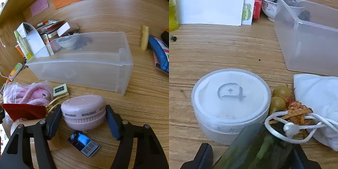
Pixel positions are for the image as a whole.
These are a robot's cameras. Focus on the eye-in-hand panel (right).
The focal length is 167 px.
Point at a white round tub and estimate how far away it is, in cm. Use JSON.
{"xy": [230, 102], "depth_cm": 13.2}
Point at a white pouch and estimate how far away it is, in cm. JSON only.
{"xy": [327, 105], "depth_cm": 12.7}
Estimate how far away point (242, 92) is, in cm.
14.0
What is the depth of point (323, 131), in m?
0.123
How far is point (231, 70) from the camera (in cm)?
15.5
